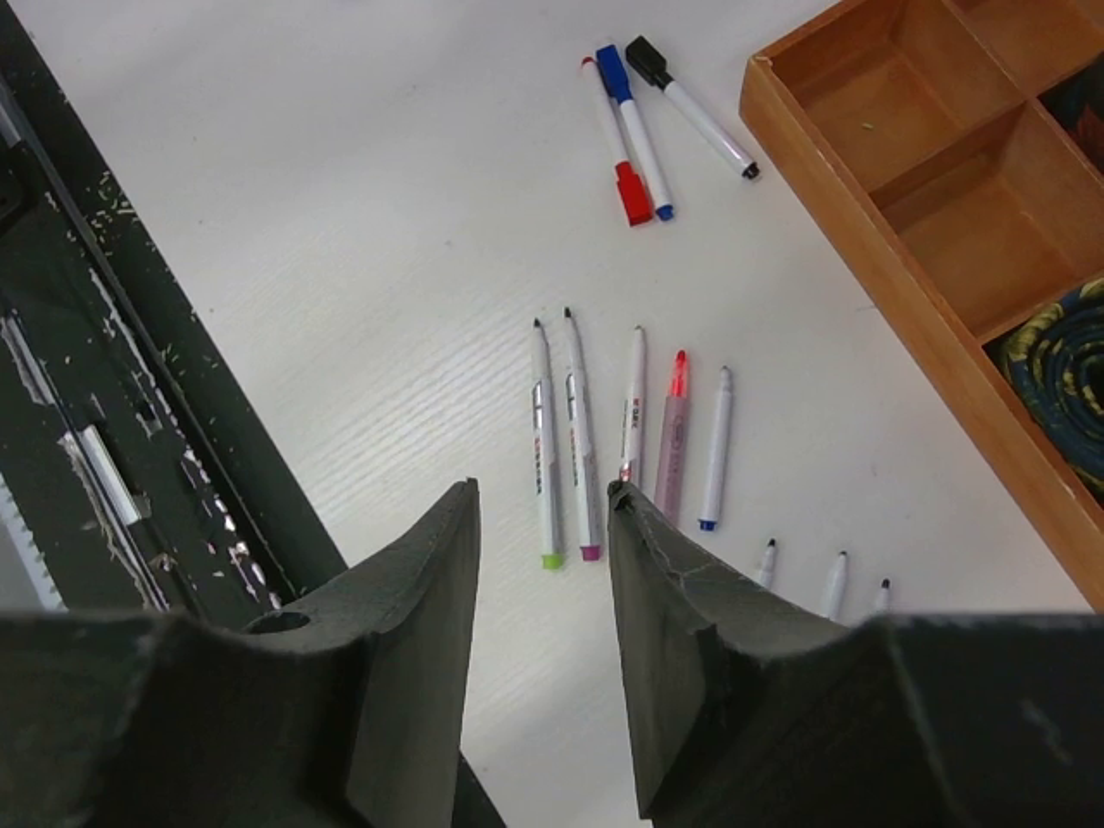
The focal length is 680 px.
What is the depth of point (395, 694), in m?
0.07
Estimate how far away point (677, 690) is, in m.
0.07
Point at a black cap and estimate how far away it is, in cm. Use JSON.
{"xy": [642, 56], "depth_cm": 37.2}
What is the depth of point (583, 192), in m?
0.38
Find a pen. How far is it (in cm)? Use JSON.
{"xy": [589, 508], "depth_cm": 34.3}
